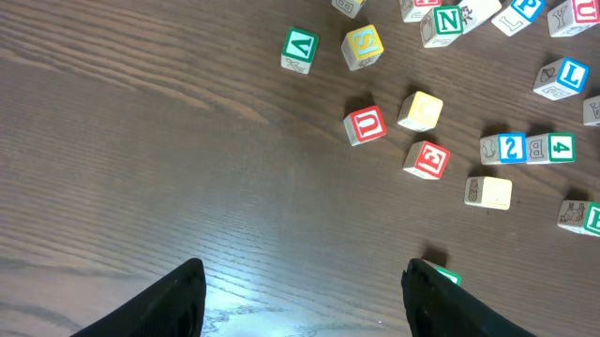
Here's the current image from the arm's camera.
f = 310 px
What's the move from fingertips to the yellow block at (363,37), per gripper axis?
right 6.0 cm; up 5.7 cm; forward 25.5 cm
Fingertip proximity: the yellow-faced cube at (422,107) or the pale block at (561,79)?
the yellow-faced cube
